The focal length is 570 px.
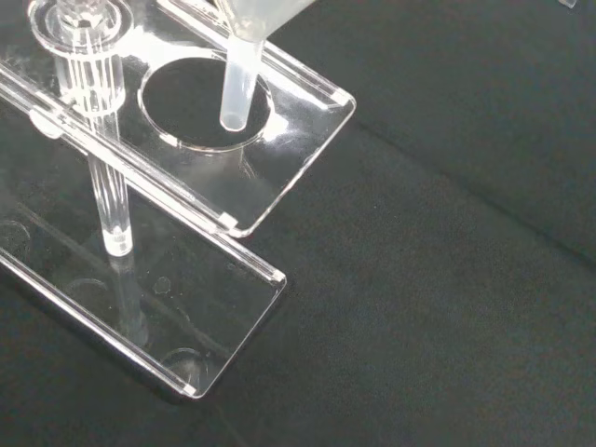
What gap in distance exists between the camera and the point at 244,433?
1.078ft

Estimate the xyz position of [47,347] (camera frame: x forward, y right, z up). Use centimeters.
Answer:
(33.1, -14.6, -7.1)

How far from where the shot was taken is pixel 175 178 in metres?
0.186

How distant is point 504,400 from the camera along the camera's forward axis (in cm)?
37.1

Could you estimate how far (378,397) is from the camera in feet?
1.166

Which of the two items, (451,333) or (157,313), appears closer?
(157,313)

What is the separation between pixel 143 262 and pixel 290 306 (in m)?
0.099

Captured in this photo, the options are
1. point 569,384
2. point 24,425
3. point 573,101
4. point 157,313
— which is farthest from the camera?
point 573,101

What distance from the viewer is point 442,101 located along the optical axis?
0.499m

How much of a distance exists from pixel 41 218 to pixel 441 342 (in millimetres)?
274

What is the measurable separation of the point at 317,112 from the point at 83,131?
0.270 ft

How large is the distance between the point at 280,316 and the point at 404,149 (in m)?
0.181

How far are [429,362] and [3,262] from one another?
0.275 metres

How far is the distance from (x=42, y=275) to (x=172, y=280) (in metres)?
0.077

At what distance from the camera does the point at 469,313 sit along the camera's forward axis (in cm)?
39.8

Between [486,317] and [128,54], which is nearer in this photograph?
[128,54]

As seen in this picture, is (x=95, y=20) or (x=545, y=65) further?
(x=545, y=65)

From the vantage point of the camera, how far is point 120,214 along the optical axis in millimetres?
325

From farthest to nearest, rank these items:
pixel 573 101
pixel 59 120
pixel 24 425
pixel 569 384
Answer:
pixel 573 101 → pixel 569 384 → pixel 24 425 → pixel 59 120

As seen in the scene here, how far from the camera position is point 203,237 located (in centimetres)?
38.5

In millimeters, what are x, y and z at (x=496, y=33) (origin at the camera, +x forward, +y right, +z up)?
(561, 192, 187)

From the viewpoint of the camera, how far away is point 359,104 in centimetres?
47.7

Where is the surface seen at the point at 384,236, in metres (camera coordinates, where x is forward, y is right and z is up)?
(0.416, 0.061, -0.009)
